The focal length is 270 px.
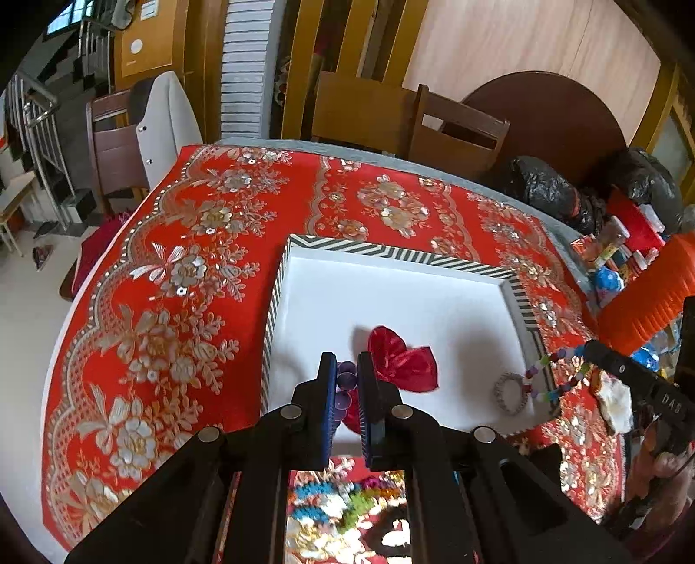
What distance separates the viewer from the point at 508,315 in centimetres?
33.8

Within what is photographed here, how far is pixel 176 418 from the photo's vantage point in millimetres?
185

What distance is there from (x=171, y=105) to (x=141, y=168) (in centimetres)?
26.3

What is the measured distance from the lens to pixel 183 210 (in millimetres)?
339

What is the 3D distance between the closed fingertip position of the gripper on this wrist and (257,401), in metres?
0.134

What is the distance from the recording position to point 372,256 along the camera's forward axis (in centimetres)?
32.2

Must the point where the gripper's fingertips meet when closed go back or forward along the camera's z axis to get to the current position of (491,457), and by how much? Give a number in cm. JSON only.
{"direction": "back", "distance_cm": 7.8}

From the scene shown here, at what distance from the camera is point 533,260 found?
45.3 cm

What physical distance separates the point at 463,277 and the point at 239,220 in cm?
32.8

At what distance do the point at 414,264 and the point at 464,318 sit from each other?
9.5cm

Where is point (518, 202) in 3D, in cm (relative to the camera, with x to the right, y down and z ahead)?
(48.5, -25.5, 61.8)

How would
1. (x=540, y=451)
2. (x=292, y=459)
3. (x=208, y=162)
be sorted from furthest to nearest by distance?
(x=208, y=162), (x=540, y=451), (x=292, y=459)

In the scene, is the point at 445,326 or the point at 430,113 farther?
the point at 430,113

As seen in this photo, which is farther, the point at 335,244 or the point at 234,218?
the point at 234,218

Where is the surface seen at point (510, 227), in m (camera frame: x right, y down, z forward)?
(0.360, -0.143, 0.504)

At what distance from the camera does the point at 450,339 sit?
0.294 meters

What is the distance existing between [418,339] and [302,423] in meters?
0.231

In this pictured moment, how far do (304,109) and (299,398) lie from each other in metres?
1.094

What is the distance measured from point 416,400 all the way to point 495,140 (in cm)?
102.4

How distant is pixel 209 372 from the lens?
22.1cm

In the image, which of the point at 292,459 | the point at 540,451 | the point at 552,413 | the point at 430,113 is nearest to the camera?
the point at 292,459

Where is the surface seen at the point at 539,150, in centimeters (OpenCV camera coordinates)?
(83.9, -61.8, 82.3)

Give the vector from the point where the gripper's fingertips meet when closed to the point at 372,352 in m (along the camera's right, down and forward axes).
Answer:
(0.023, 0.022, 0.111)

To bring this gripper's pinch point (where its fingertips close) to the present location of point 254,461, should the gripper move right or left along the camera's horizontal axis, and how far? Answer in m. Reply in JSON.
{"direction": "left", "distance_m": 0.024}

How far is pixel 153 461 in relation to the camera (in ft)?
0.503

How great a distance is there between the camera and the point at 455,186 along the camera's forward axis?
0.531 m
